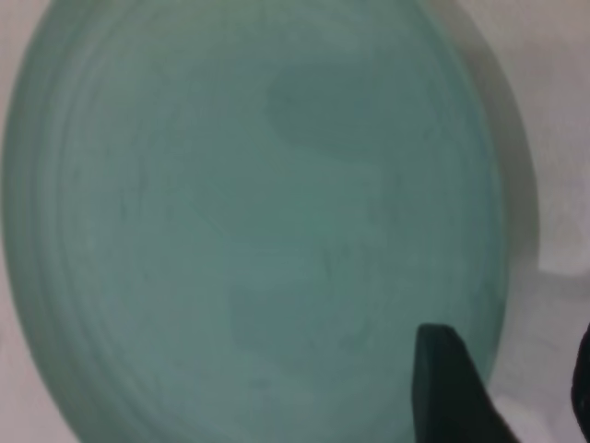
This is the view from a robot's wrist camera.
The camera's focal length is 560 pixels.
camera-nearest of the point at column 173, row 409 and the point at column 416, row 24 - the point at column 416, row 24
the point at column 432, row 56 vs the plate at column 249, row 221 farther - the plate at column 249, row 221
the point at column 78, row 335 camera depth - 25.1 cm
